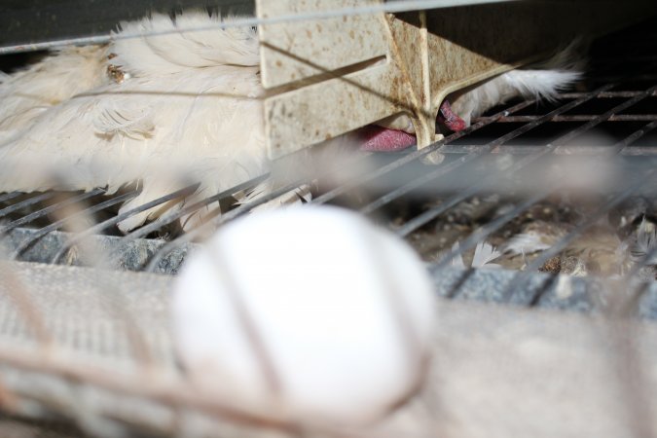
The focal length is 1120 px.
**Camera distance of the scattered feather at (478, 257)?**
About 45.2 cm.

